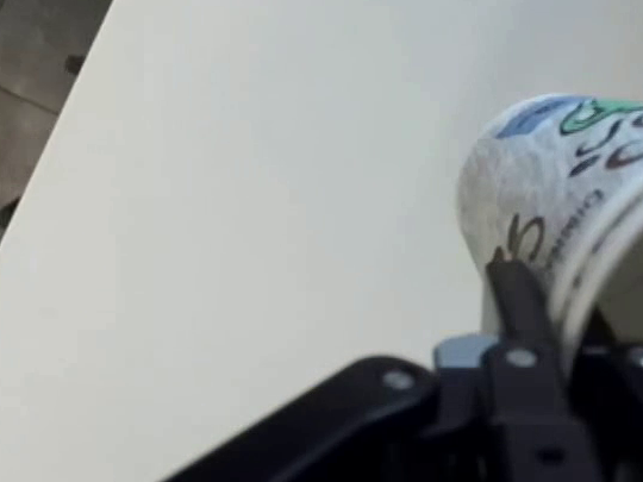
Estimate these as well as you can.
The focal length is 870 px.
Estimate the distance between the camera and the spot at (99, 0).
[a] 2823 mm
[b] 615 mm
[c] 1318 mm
c

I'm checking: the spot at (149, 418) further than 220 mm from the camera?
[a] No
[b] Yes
b

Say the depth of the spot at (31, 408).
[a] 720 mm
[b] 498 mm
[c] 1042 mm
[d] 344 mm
b

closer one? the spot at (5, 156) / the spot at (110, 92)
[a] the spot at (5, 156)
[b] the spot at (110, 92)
b

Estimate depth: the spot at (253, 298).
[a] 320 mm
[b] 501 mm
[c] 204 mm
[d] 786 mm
b

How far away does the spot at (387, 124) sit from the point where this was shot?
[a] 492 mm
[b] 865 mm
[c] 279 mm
a

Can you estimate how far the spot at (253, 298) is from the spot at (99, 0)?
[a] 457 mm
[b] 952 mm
b

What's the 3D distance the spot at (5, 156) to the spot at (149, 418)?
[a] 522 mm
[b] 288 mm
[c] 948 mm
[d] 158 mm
c

